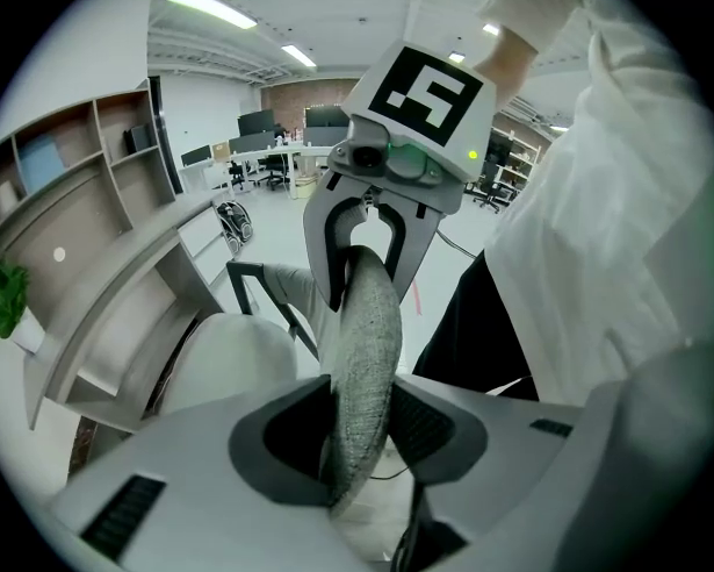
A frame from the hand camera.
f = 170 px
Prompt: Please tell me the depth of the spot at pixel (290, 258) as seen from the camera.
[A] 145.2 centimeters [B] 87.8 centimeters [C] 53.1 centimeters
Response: [A] 145.2 centimeters

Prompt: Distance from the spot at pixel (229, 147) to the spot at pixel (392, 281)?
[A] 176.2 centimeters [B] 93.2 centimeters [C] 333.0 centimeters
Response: [C] 333.0 centimeters

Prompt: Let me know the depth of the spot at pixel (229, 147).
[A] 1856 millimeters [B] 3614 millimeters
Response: [A] 1856 millimeters

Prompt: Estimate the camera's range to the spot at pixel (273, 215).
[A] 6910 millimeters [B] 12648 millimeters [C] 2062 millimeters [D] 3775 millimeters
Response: [C] 2062 millimeters

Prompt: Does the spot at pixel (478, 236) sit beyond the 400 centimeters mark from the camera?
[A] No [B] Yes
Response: [A] No

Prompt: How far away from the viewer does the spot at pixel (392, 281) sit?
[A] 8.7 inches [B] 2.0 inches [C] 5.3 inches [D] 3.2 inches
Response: [C] 5.3 inches

